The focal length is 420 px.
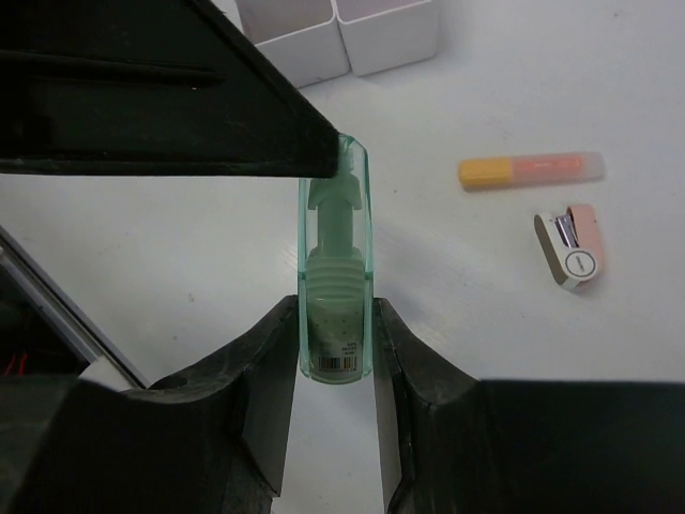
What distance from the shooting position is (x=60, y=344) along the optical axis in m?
0.418

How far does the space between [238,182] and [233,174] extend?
35.2 centimetres

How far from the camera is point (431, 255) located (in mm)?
367

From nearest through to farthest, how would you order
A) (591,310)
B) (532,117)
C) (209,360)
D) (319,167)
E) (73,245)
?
(209,360) → (319,167) → (591,310) → (532,117) → (73,245)

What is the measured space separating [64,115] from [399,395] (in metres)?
0.095

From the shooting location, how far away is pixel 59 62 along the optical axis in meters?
0.091

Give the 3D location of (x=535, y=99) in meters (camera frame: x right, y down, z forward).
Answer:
(0.175, -0.147, 0.396)

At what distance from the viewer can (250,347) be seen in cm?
9.6

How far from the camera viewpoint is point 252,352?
0.093 meters

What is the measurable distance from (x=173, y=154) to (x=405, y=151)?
0.331 meters

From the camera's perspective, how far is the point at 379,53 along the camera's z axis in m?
0.424

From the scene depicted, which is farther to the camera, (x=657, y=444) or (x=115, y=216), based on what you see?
(x=115, y=216)

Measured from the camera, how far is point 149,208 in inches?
18.07

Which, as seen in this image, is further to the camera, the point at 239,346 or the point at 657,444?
the point at 239,346

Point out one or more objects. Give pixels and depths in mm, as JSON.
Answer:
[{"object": "orange marker", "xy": [530, 168], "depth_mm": 358}, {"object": "small pink-and-white stapler", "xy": [573, 245], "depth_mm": 320}, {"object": "green marker", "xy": [334, 280], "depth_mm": 134}]

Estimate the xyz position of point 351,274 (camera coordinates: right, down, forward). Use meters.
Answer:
(0.000, 0.007, 0.134)

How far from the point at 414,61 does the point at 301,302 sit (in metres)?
0.382

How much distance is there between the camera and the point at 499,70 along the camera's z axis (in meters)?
0.416
